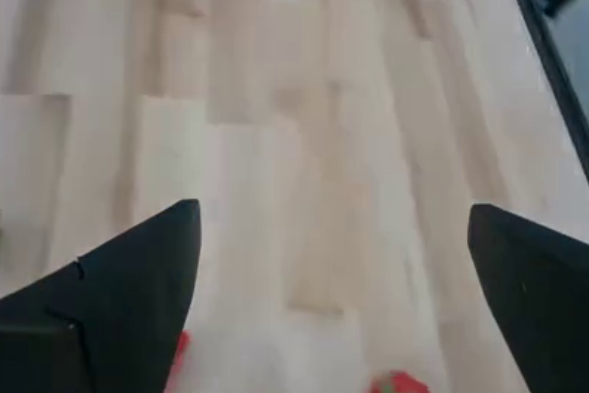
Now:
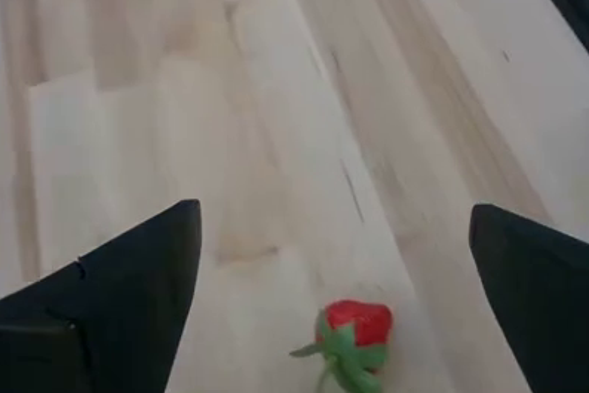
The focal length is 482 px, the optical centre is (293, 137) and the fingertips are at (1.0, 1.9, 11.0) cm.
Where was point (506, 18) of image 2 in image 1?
[547, 170]
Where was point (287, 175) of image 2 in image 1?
[358, 247]
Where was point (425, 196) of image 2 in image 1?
[466, 297]
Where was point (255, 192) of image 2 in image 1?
[330, 254]
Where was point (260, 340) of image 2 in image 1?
[316, 390]
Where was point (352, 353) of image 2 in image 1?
out of view
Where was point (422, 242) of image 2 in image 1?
[459, 331]
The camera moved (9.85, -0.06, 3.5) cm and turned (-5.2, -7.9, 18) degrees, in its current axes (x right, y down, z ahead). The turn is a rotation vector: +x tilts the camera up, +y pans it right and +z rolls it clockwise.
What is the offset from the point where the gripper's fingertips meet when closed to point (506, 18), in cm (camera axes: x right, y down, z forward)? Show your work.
Same point in image 1: (547, 170)
Lens distortion: small
With the camera's turn undone = (547, 170) rotated by (5.2, 7.9, -18) degrees = (630, 29)
Disparity in x = 630 - 506 = 124 px
Pixels from centre = 630 - 293 = 337 px
Depth = (focal length * move right - pixels from centre * move ahead) / disparity = (482 * 9.85 - 337 * 3.5) / 124 = (4747.7 - 1179.5) / 124 = 3568.2 / 124 = 28.8 cm
Right of the camera = (x - centre x) * depth / focal length = (506 - 293) * 28.8 / 482 = 12.7 cm
Down from the camera = (y - centre y) * depth / focal length = (18 - 137) * 28.8 / 482 = -7.1 cm
Offset = (right, down, depth) - fingertips = (12.7, -7.1, 28.8) - (1.0, 1.9, 11.0) = (11.7, -9.0, 17.8) cm
Would closing now pinch that exact spot? no
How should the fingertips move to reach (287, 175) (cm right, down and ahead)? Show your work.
Same point in image 1: (358, 247)
Lens distortion: small
With the camera's turn undone = (358, 247) rotated by (5.2, 7.9, -18) degrees = (450, 169)
Disparity in x = 450 - 287 = 163 px
Pixels from centre = 450 - 293 = 157 px
Depth = (focal length * move right - pixels from centre * move ahead) / disparity = (482 * 9.85 - 157 * 3.5) / 163 = (4747.7 - 549.5) / 163 = 4198.2 / 163 = 25.8 cm
Right of the camera = (x - centre x) * depth / focal length = (287 - 293) * 25.8 / 482 = -0.3 cm
Down from the camera = (y - centre y) * depth / focal length = (175 - 137) * 25.8 / 482 = 2.0 cm
Offset = (right, down, depth) - fingertips = (-0.3, 2.0, 25.8) - (1.0, 1.9, 11.0) = (-1.3, 0.1, 14.8) cm
Would closing now pinch that exact spot? no
